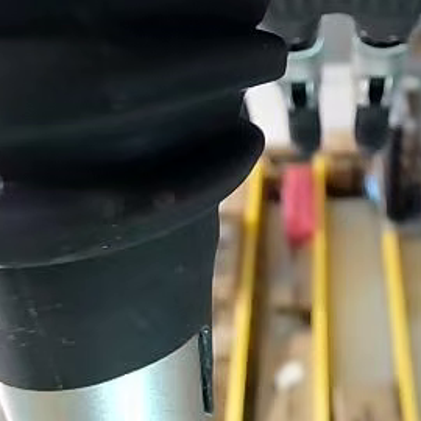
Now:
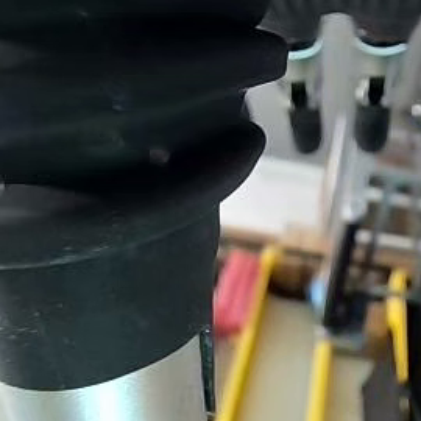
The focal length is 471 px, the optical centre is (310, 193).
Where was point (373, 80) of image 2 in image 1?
on the gripper
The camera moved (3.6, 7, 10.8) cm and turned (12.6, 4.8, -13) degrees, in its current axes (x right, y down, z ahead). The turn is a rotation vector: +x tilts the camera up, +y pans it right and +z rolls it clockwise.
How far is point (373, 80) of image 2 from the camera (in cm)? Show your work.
In image 1: it moves with the camera, so can't triangulate
Estimated depth ~ 14.7 cm
